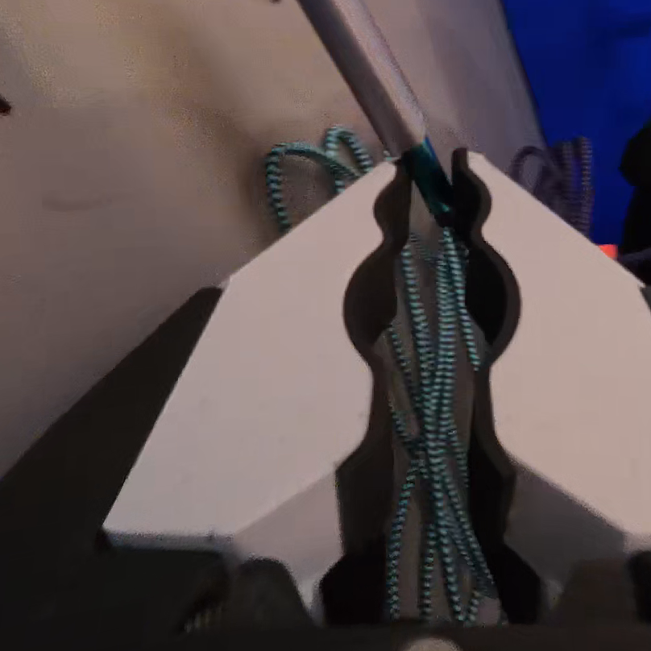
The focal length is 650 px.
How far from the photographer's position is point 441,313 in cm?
21.9

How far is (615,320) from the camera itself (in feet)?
0.276

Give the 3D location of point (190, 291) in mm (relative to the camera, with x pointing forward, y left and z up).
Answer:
(143, 27, 9)

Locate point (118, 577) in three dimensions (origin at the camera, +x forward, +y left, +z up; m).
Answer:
(0.068, 0.018, -0.022)

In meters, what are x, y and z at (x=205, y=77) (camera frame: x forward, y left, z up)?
(0.151, 0.027, 0.059)

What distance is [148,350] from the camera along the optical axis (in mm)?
91

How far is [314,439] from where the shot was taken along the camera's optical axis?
0.076 metres

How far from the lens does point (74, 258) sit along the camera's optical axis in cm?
12.3

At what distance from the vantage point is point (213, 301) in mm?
96

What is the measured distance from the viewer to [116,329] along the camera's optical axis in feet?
0.422

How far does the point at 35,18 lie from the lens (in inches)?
4.66

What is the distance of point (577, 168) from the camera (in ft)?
0.854
